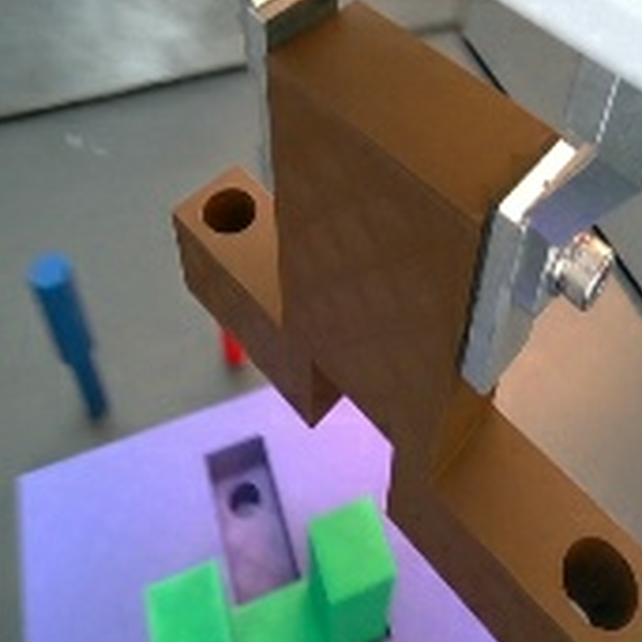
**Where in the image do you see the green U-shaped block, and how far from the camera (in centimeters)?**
(260, 625), 27.3 cm

